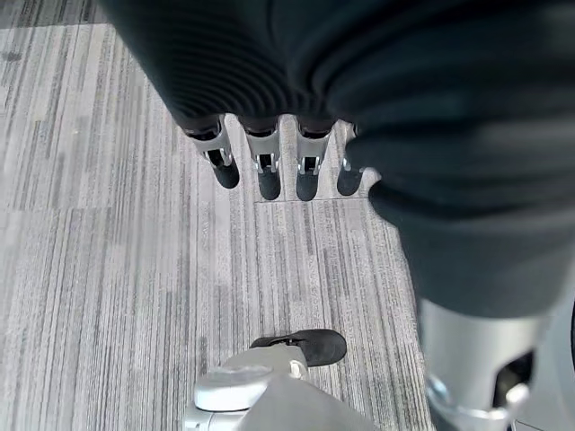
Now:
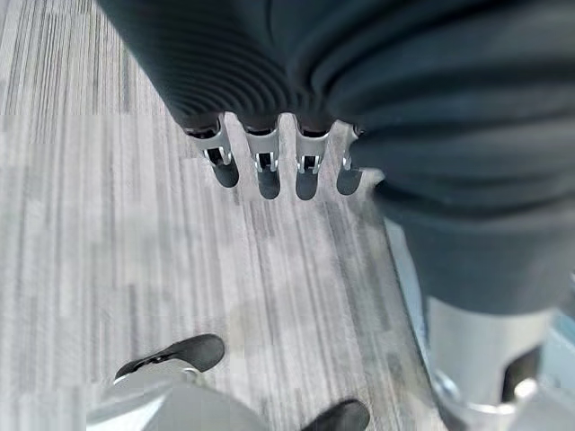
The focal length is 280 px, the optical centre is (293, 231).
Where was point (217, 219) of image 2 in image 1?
[290, 273]
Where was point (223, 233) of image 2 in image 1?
[296, 288]
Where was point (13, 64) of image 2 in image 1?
[95, 100]
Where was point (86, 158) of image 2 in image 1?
[164, 202]
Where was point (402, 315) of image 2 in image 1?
hidden
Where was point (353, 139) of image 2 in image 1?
on the gripper
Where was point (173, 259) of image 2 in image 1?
[245, 315]
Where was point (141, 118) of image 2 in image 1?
hidden
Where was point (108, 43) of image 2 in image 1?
hidden
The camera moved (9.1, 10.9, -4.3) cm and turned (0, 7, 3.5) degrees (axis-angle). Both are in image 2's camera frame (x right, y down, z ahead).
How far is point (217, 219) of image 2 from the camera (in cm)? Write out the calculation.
Match in image 1: (290, 273)
Lens distortion: small
With the camera's turn undone = (290, 273) rotated by (0, -7, -3.5) degrees = (258, 275)
Disparity in y = 275 - 219 = 56 px
Pixels from centre = 275 - 231 = 44 px
Depth = (focal length * move down - pixels from centre * move ahead) / disparity = (280 * 10.9 - 44 * (-4.3)) / 56 = (3052 - (-189.2)) / 56 = 3241.2 / 56 = 57.9 cm
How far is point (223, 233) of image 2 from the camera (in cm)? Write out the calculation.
Match in image 1: (296, 288)
Lens distortion: small
With the camera's turn undone = (296, 288) rotated by (0, -7, -3.5) degrees = (265, 289)
Disparity in y = 289 - 233 = 56 px
Pixels from centre = 289 - 231 = 58 px
Depth = (focal length * move down - pixels from centre * move ahead) / disparity = (280 * 10.9 - 58 * (-4.3)) / 56 = (3052 - (-249.4)) / 56 = 3301.4 / 56 = 59.0 cm
